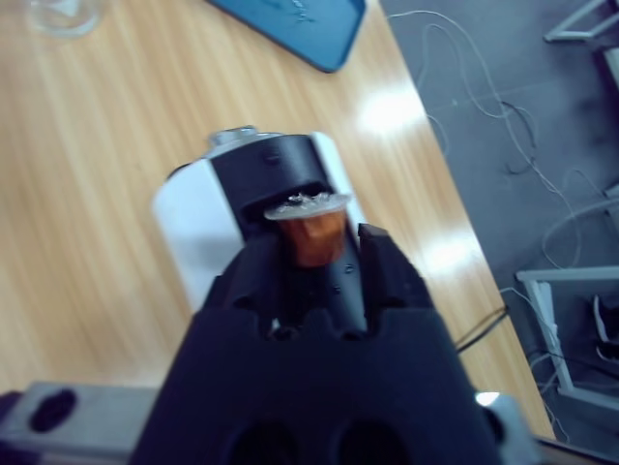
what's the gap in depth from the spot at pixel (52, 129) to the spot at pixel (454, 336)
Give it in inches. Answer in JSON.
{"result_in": 5.9}

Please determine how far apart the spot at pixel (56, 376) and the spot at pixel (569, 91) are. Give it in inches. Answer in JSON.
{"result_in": 122.9}

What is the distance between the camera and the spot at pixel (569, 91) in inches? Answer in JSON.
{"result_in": 83.4}

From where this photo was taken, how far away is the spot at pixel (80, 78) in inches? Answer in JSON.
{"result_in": 11.4}

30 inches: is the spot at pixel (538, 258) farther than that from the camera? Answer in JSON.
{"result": true}

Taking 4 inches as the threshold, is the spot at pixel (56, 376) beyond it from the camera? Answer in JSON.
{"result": true}

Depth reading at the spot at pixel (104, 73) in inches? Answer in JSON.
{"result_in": 11.8}

